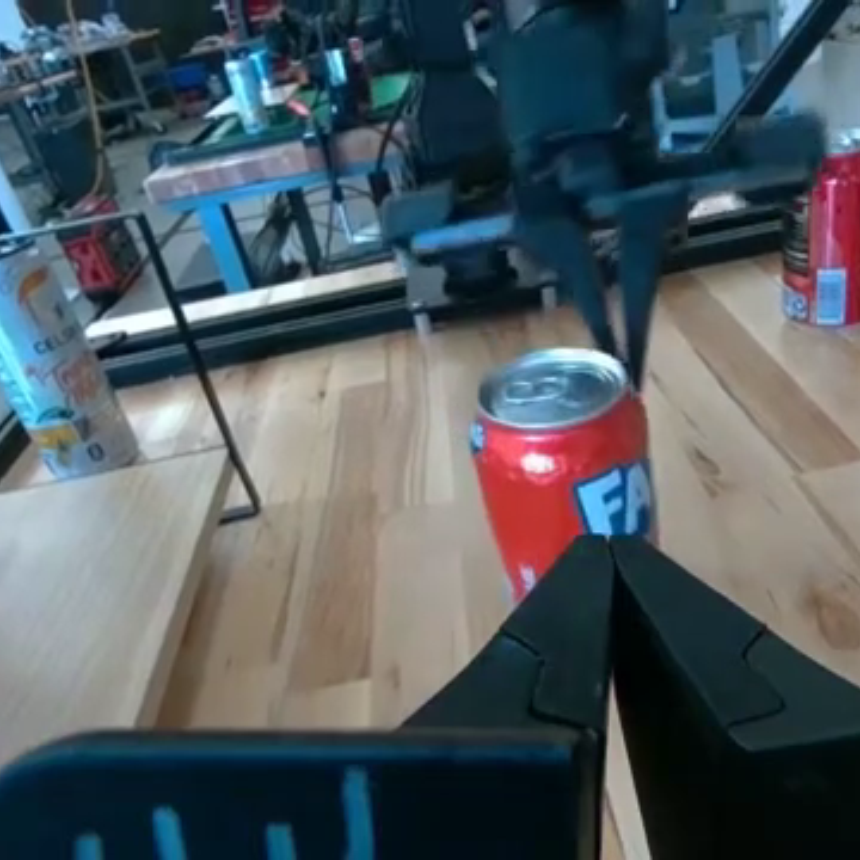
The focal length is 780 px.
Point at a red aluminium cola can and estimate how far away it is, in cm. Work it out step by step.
Position in the image: (834, 216)
Edge pixels: (829, 326), (840, 133)
Span in pixels = sqrt((840 - 829)^2 + (326 - 133)^2) = 193 px
Real span ≈ 12.3 cm
Depth = focal length * real span / span in pixels = 780 * 12.3 / 193 = 49.7 cm
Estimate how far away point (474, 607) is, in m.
0.363
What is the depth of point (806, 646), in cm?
31.4
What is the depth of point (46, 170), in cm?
395.7
